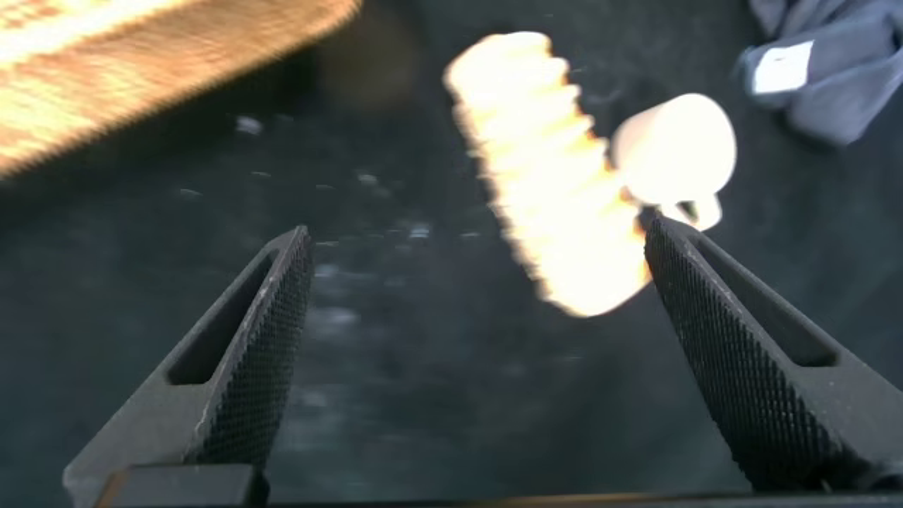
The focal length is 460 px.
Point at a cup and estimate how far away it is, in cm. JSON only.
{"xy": [677, 141], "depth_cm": 24.2}
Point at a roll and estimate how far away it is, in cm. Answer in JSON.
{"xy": [549, 168], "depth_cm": 21.7}
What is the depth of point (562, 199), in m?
0.221
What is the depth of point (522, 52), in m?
0.214
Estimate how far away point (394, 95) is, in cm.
22.4
